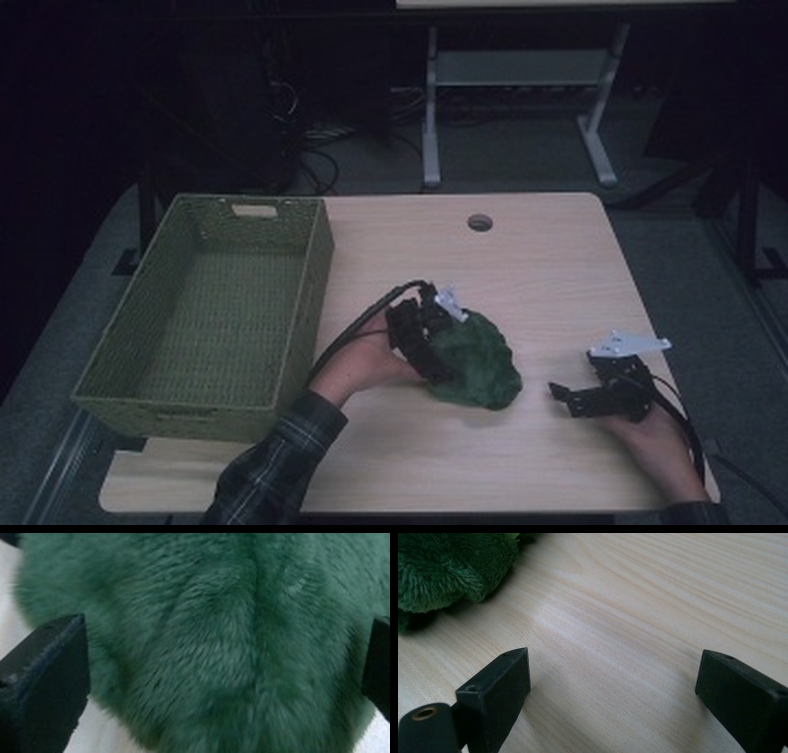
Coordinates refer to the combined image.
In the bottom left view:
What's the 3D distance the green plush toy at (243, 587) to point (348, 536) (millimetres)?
38
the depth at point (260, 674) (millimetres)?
90
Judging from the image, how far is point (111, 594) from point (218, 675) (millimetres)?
40
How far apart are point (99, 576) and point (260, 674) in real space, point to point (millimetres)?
55
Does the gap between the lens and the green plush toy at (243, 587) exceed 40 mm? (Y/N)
Y
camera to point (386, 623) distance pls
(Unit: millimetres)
83
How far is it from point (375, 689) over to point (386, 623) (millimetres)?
16
